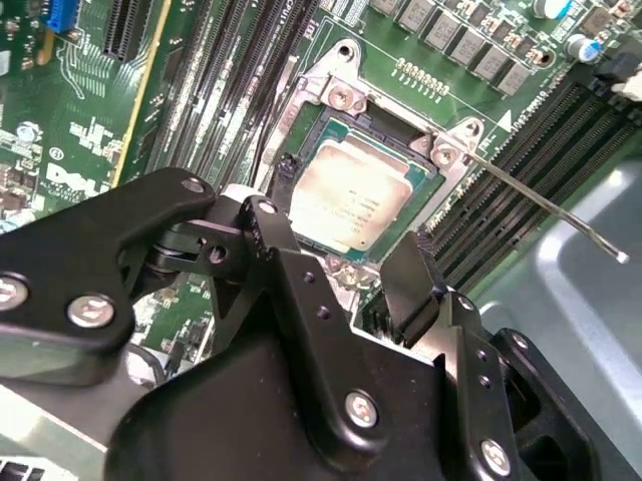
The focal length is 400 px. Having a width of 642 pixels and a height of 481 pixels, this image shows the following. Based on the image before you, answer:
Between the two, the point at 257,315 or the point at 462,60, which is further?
the point at 462,60

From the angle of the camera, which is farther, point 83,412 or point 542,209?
point 542,209

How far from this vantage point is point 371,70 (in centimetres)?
13.9

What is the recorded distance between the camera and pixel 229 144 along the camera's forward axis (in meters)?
0.154

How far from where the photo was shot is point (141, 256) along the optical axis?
8.6cm

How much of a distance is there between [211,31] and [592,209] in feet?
0.549

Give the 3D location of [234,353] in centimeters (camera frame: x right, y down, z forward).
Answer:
(-1.5, 2.0, 7.0)

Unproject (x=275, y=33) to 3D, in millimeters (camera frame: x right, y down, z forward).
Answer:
(-15, -68, 131)

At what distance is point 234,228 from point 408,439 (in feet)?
0.216

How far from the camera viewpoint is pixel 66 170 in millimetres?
162

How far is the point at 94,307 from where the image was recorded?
0.061m

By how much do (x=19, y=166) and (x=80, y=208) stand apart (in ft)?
0.376

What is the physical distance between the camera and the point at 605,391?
13.3 centimetres

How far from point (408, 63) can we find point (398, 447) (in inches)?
4.73

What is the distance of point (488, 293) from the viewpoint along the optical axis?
0.198 m

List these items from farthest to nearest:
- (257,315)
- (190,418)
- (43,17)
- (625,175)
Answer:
(625,175), (43,17), (257,315), (190,418)

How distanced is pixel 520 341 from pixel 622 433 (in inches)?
2.00

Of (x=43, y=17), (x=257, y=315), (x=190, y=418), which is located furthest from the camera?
(x=43, y=17)

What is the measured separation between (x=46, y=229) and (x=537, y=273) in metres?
0.183

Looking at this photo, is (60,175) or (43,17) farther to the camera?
(60,175)

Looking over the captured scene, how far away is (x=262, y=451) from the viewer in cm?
5.6

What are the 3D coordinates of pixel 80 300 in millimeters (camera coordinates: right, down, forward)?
(-37, 10, 61)

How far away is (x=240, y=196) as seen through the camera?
12.3 cm
